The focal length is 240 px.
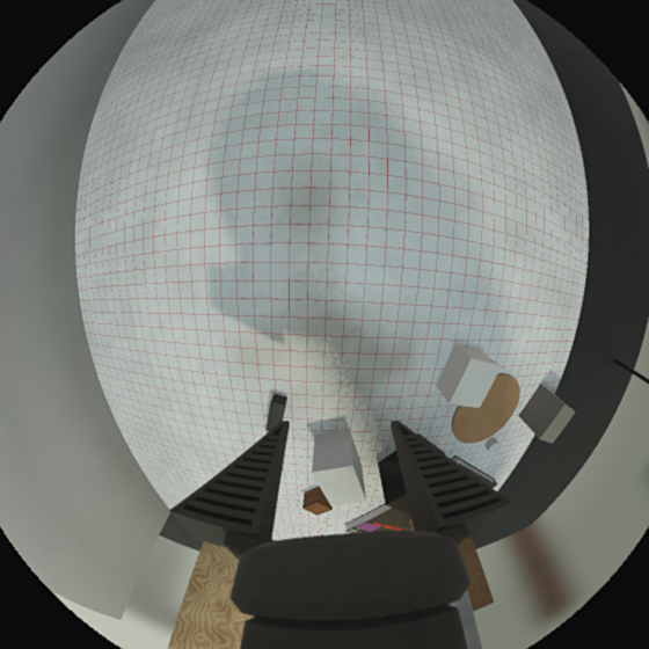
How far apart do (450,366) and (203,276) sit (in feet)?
0.74

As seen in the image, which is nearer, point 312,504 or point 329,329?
point 329,329

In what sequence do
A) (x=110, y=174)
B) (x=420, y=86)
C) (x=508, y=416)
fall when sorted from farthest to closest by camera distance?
(x=508, y=416) > (x=110, y=174) > (x=420, y=86)

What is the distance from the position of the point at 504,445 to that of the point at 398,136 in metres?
0.39

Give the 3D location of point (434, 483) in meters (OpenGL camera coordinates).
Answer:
(0.048, -0.070, -0.081)

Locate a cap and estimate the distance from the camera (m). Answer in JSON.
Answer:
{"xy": [491, 445], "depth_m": 0.218}

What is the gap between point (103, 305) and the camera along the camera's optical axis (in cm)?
18.8

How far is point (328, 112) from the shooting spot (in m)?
0.14

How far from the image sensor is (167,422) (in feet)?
0.76

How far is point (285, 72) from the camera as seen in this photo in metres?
0.12

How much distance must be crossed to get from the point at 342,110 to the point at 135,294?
9.96 inches

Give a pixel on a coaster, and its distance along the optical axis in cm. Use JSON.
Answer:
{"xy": [489, 413], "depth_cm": 21.1}

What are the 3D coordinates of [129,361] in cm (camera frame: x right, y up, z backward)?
(-22.5, -4.2, -20.7)

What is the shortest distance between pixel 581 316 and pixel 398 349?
6.852 ft

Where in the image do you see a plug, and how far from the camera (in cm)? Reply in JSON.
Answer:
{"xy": [276, 410], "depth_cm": 19.8}

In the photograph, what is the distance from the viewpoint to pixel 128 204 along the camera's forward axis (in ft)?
0.51

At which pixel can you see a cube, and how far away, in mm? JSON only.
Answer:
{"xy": [315, 502], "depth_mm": 229}

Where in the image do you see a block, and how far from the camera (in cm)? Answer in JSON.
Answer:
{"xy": [338, 467], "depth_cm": 17.4}

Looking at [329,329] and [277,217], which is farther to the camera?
[329,329]

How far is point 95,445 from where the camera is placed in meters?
0.24

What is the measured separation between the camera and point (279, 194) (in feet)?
0.52

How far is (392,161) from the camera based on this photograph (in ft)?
0.49
